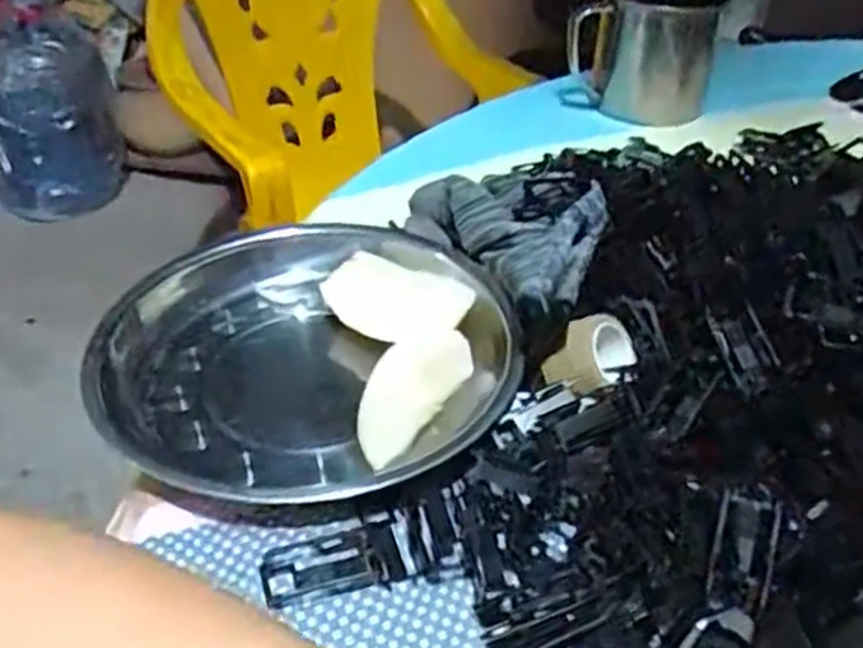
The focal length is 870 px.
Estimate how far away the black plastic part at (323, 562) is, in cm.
31.4
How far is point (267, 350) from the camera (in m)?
0.37
